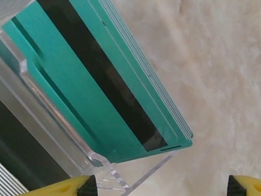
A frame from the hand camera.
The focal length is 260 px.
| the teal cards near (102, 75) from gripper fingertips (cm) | 5 |
